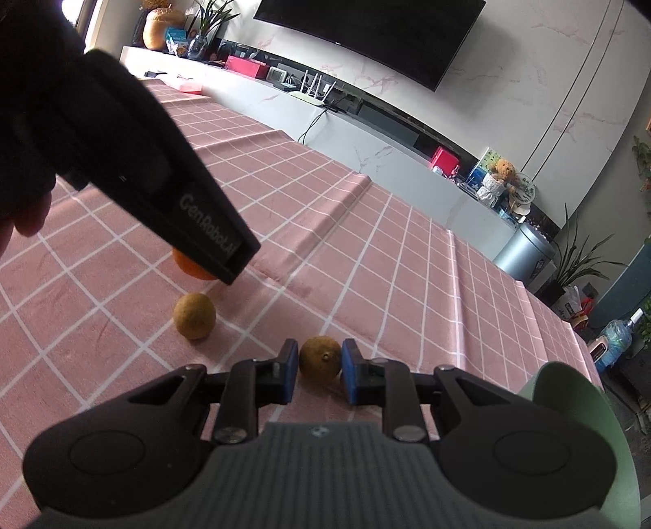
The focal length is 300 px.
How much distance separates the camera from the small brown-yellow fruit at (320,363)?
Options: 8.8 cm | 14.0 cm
14.0 cm

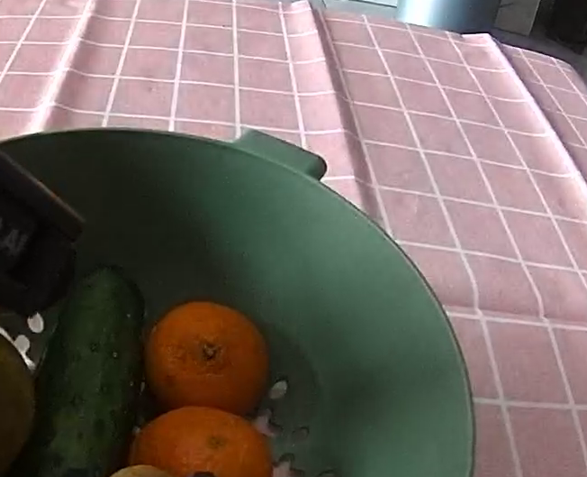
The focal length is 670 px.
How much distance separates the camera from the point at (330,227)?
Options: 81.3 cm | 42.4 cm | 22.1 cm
22.1 cm

